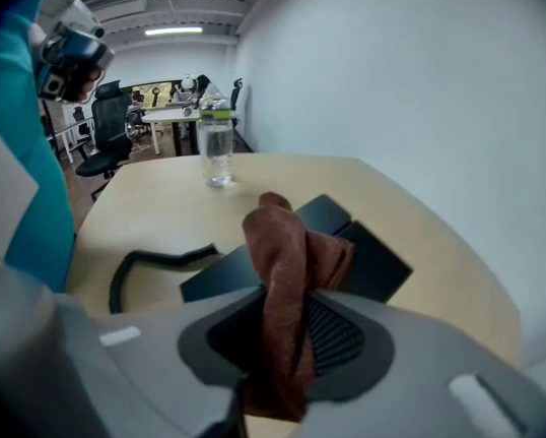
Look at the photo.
Question: the depth at the spot at pixel (176, 252) in inches? A rough figure will do. Don't use digits.
Answer: Eight inches.

Question: Which one's nearer, the brown cloth at (283, 251) or the spot at pixel (298, 179)?
Answer: The brown cloth at (283, 251).

Question: For this image, determine the depth of the spot at pixel (199, 270). (in inches) A rough figure will do. Don't use digits.
Answer: Seven inches.

